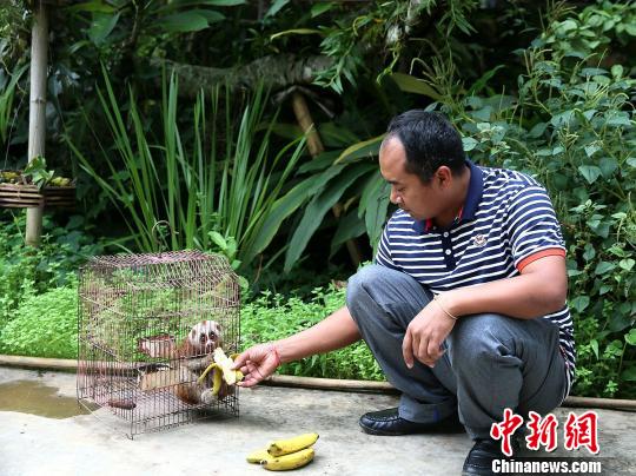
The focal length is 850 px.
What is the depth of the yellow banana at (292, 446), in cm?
273.6
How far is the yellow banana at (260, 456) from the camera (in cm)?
271.9
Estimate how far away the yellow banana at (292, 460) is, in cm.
266.2
